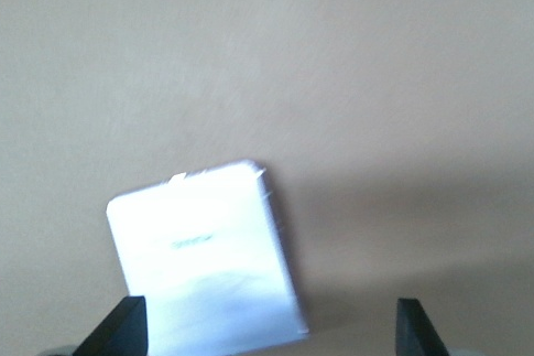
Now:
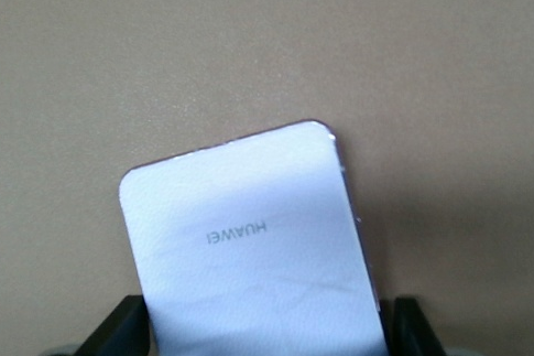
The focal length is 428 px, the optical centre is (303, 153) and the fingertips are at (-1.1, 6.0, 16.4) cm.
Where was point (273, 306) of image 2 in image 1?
[218, 292]
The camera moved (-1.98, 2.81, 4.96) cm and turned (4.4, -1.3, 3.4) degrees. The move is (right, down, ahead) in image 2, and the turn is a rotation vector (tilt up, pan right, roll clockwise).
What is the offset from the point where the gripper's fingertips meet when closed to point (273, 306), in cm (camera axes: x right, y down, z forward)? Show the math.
Same point in image 1: (218, 292)
Lens distortion: small
Without the rotation = (218, 292) rotated by (-4.4, 1.3, -3.4) degrees = (235, 333)
Disparity in x = 235 - 273 = -38 px
Pixels from centre = 235 - 303 = -68 px
Depth = (focal length * move right - pixels from centre * move ahead) / disparity = (428 * (-1.98) - (-68) * 4.96) / (-38) = (-847.44 - (-337.28)) / (-38) = -510.16 / (-38) = 13.4 cm
Right of the camera = (x - centre x) * depth / focal length = (273 - 303) * 13.4 / 428 = -0.9 cm
Down from the camera = (y - centre y) * depth / focal length = (306 - 153) * 13.4 / 428 = 4.8 cm
Offset = (right, down, depth) - fingertips = (-0.9, 4.8, 13.4) - (-1.1, 6.0, 16.4) = (0.2, -1.2, -3.0) cm
Is that point where the fingertips would close? maybe
